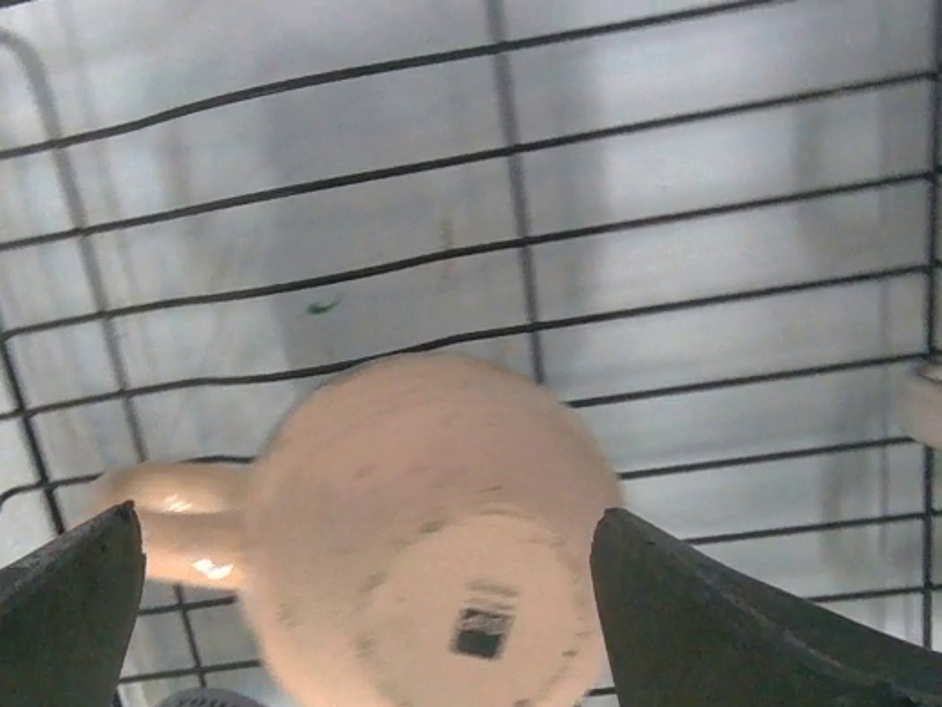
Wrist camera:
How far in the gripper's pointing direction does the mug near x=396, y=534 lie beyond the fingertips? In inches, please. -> 0.3 inches.
